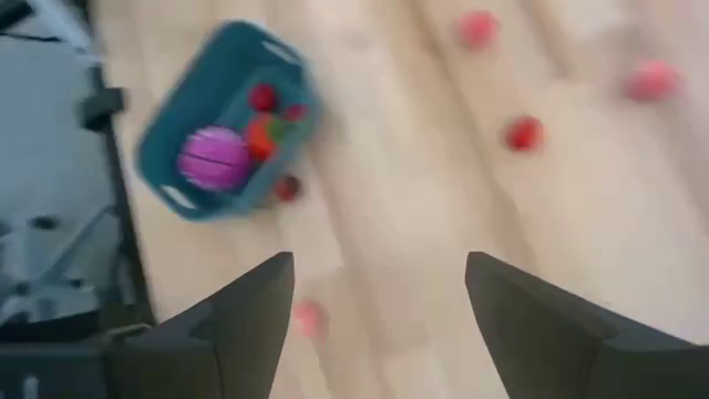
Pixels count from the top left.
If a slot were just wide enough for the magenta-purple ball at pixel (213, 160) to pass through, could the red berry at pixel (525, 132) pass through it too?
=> yes
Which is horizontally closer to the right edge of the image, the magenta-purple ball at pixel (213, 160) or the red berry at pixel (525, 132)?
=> the red berry
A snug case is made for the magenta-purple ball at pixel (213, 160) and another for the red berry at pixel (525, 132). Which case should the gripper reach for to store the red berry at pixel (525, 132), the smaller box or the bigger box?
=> the smaller box
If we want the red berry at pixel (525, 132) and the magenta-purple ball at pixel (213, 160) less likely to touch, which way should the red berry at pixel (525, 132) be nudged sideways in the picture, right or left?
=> right
